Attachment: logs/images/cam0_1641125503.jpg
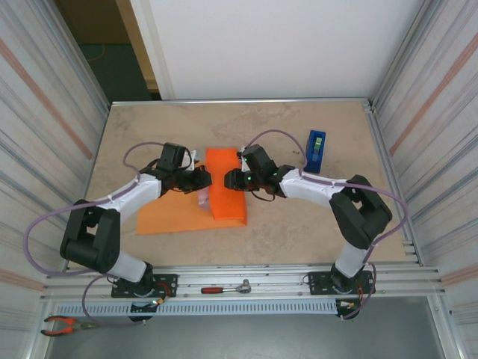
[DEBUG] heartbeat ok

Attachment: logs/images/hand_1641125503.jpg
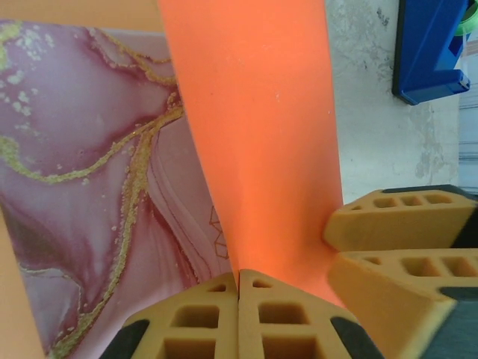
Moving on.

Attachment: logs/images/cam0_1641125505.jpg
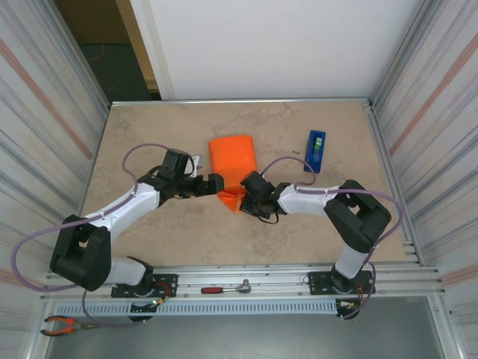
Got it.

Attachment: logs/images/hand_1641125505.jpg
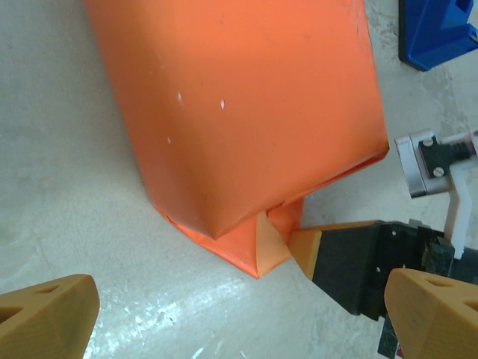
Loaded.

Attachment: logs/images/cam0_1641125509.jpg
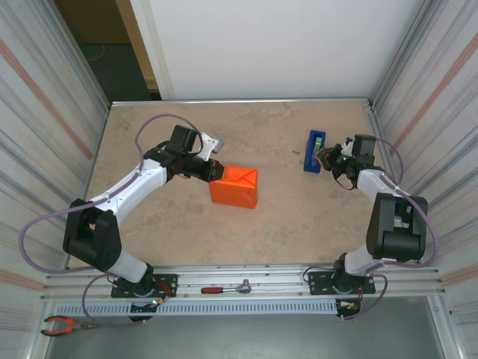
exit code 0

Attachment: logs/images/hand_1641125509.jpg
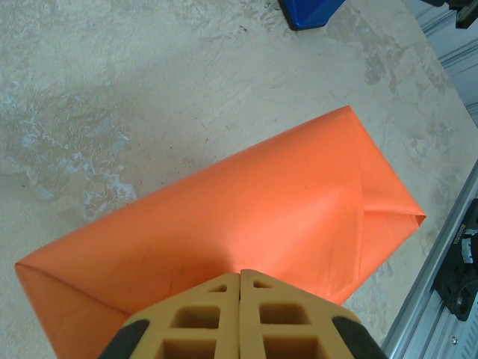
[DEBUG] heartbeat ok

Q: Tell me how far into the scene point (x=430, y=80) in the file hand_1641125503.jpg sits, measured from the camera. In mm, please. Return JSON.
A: {"value_mm": 332}
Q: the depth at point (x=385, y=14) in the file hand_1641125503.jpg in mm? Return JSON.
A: {"value_mm": 341}
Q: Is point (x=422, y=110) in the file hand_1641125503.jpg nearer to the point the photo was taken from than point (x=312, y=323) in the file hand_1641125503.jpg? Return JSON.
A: {"value": false}
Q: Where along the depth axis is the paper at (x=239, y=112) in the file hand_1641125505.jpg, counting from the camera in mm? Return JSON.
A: {"value_mm": 125}
